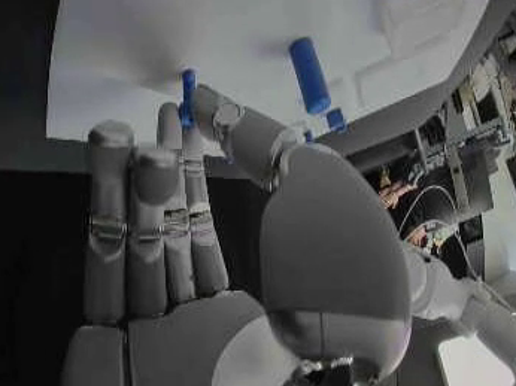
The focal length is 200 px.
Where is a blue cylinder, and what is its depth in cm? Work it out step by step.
Location: (306, 66)
Edges: (298, 38), (321, 113)
Size in pixels = √((321 - 298)² + (113 - 38)²) = 78 px
True size ≈ 4.0 cm
Distance from the camera = focal length · true size / size in pixels = 200 · 4.0 / 78 = 10.3 cm
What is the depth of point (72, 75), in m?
0.094
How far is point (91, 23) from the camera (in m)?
0.071
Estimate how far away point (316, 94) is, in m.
0.102
